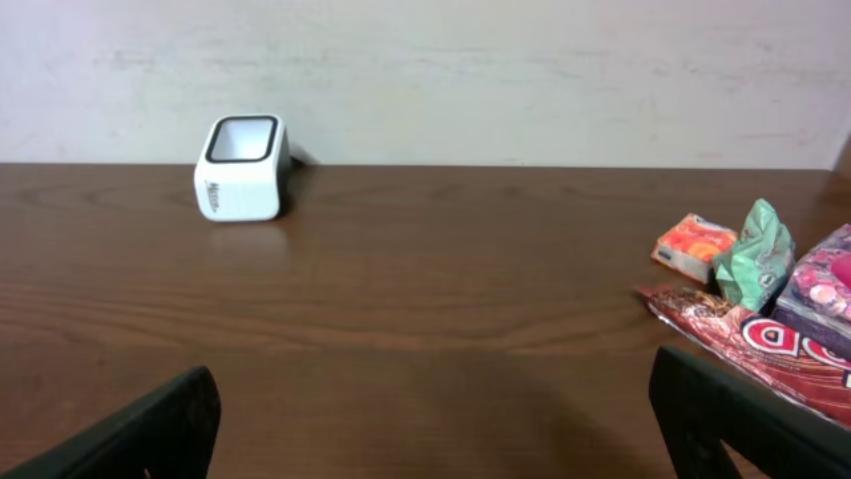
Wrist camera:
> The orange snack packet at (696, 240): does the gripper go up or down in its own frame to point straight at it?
down
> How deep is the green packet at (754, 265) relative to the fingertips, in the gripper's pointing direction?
22.5 cm
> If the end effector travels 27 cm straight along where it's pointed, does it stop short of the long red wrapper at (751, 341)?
no
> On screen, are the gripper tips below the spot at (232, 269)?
yes
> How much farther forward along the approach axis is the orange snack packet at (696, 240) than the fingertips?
28.8 cm
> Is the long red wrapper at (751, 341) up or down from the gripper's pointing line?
down
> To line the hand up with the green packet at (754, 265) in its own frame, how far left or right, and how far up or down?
25.9 cm to the right, 8.7 cm down
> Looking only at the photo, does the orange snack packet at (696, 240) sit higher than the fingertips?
yes
